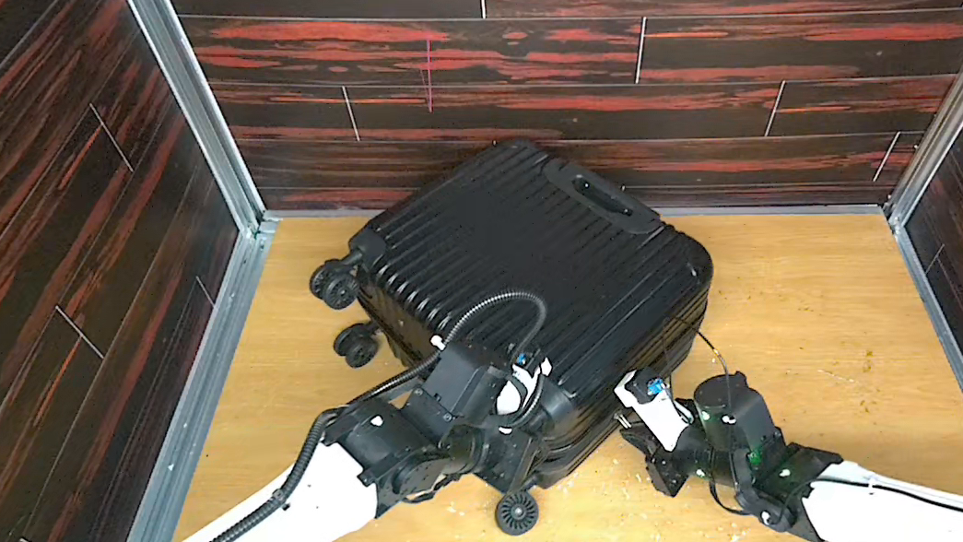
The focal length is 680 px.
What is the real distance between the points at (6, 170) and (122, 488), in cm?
43.4
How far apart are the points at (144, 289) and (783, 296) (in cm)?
96.8
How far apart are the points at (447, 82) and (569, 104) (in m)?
0.19
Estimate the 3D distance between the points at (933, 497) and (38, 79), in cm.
97.3
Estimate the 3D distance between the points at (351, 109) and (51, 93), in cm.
40.4
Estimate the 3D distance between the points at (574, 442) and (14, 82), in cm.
72.9
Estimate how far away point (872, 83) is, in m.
1.05
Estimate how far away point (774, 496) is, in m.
0.64
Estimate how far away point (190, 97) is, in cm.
103.3
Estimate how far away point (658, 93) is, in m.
1.06
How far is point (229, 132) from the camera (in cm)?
112.3
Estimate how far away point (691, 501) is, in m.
0.90
